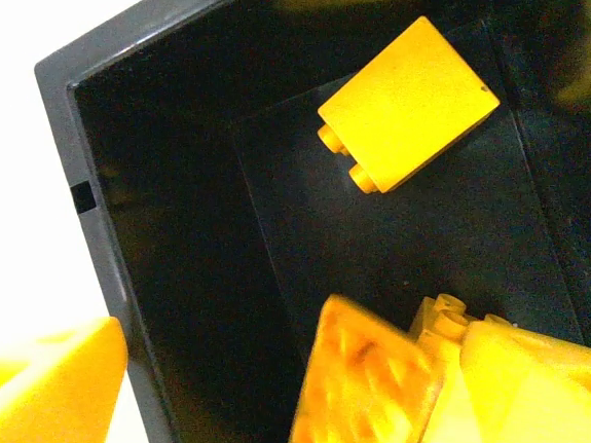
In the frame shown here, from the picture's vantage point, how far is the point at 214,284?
12.0 centimetres

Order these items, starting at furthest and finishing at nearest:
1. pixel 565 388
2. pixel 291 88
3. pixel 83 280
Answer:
pixel 83 280 → pixel 291 88 → pixel 565 388

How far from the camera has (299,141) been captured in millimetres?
153

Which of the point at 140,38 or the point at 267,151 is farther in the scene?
the point at 267,151

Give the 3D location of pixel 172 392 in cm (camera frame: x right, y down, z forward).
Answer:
(-2.9, 4.0, 9.5)

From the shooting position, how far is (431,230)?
142 millimetres

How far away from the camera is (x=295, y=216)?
0.157m

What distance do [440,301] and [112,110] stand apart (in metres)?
0.113

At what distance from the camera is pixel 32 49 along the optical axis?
0.197m

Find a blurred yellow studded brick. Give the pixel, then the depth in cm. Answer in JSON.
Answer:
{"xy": [363, 392], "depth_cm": 11.5}

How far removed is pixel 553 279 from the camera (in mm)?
130

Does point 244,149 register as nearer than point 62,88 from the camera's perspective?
No

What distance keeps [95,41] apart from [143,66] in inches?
0.44

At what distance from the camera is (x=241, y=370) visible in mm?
122

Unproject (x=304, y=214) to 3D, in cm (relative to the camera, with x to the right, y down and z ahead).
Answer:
(0.4, -0.3, 15.6)

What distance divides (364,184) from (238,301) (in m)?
0.055

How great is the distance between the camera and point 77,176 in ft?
0.306

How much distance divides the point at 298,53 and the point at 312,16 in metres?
0.018
